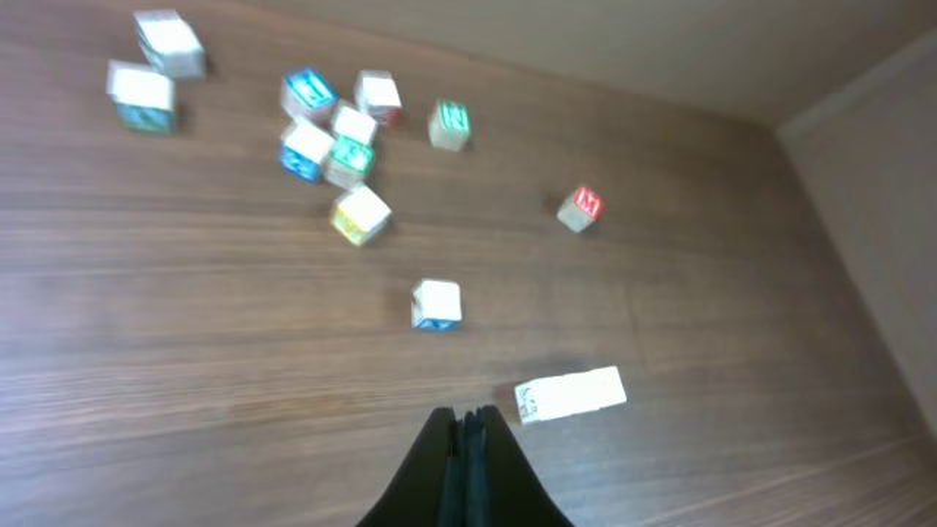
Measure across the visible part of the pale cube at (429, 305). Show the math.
True size ≈ 3.8 cm
Endpoints: (412, 305), (460, 305)
Apparent size = 460 - 412 = 48 px
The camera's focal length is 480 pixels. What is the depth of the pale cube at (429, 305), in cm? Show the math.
Distance from the camera = focal length · true size / apparent size = 480 · 3.8 / 48 = 38.0 cm
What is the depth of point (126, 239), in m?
0.321
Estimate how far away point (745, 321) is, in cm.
56.7
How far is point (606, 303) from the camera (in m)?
0.482
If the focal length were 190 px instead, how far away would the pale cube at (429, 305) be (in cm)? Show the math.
Distance from the camera = focal length · true size / apparent size = 190 · 3.8 / 48 = 15.0 cm
